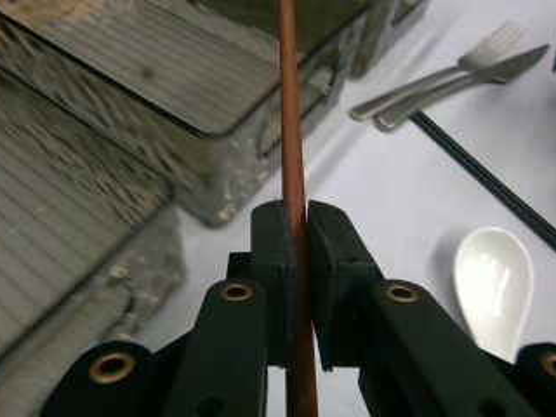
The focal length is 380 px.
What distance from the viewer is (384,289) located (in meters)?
0.070

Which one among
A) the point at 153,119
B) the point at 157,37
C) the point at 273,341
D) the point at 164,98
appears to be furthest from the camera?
the point at 157,37

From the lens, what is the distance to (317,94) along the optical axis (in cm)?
23.2

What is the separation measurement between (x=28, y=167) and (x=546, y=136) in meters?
0.365

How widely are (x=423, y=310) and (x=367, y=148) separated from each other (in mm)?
213

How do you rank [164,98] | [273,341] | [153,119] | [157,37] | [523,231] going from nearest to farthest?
[273,341] < [153,119] < [523,231] < [164,98] < [157,37]

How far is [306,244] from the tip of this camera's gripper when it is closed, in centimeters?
2.2

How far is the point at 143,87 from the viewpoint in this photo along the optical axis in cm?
27.2

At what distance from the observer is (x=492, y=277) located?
20.5 centimetres

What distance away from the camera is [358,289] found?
0.074m

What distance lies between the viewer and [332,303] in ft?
0.243

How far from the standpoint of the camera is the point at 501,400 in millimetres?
47

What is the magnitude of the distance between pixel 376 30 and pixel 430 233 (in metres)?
0.151

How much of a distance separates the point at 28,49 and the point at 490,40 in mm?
359

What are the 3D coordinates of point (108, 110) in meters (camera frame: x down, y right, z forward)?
(-0.049, -0.085, 0.185)

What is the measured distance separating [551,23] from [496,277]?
32.8cm

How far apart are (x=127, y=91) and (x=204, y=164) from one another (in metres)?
0.047

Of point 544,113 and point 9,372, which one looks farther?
point 544,113

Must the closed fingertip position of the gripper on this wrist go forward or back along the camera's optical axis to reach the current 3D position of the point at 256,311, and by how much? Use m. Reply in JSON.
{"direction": "back", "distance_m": 0.052}

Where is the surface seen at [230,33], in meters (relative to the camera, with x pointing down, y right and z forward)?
(-0.148, -0.041, 0.317)

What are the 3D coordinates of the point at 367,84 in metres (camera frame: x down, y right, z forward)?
(-0.100, 0.071, 0.305)

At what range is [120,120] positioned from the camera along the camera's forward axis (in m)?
0.186

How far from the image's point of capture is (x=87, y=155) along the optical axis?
0.171m

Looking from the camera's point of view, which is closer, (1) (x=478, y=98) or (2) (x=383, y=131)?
(2) (x=383, y=131)

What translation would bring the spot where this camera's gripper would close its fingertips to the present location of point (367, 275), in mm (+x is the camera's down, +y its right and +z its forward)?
(5, 12, -40)

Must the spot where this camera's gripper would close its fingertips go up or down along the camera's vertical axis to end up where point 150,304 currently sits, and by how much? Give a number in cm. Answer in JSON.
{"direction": "down", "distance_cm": 3.8}
